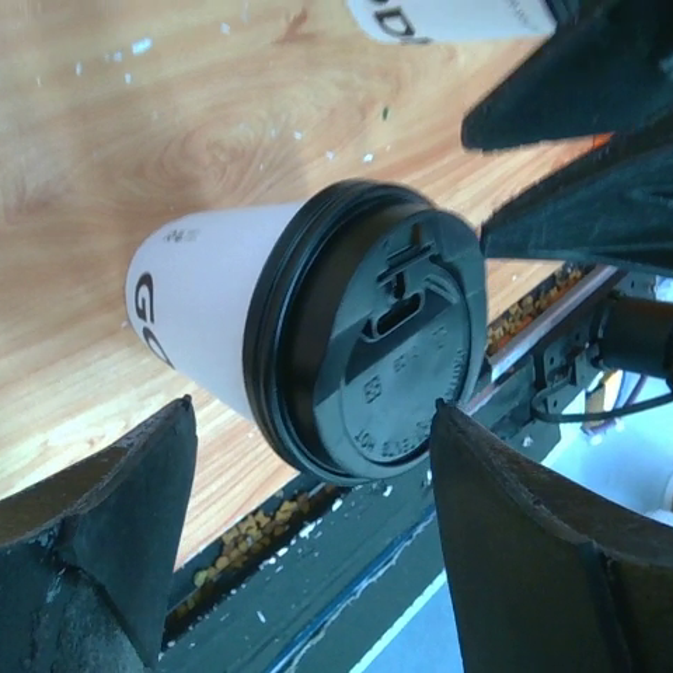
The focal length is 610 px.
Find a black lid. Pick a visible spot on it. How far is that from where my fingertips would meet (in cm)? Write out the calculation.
Where the fingertips would meet: at (312, 413), depth ≈ 14.9 cm
Black lid: at (366, 309), depth ≈ 15.3 cm
Forward = object depth − fingertip depth = 15.3 − 14.9 = 0.4 cm
Right of the fingertips ≈ 1.4 cm
Down from the fingertips ≈ -2.6 cm
Distance = √(forward² + right² + down²) = √(0.4² + 1.4² + (-2.6)²) = 3.0 cm
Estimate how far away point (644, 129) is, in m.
0.13
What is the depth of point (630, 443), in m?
0.62
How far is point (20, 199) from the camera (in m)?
0.21
